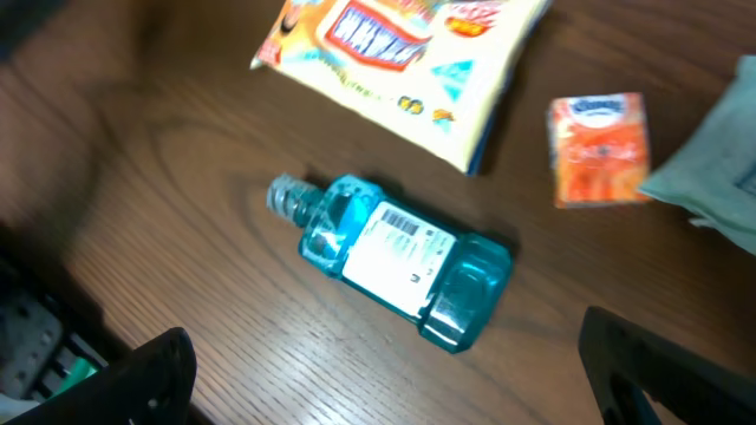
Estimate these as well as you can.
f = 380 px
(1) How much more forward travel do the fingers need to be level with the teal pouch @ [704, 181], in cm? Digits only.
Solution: 13.7
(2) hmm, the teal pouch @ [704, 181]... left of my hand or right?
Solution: right
